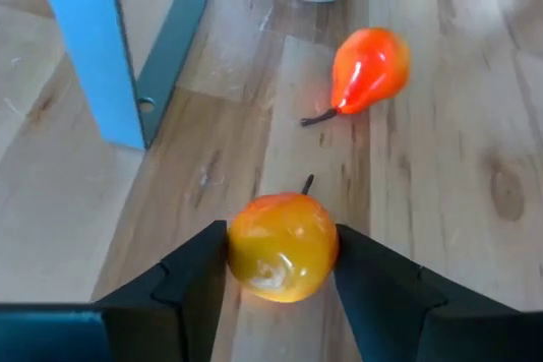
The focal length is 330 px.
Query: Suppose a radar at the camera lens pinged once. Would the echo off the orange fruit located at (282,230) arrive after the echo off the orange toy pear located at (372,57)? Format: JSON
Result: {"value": "no"}
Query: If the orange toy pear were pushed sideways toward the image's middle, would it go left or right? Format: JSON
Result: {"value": "left"}
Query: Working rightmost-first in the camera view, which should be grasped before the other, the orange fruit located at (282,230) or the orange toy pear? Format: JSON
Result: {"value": "the orange toy pear"}
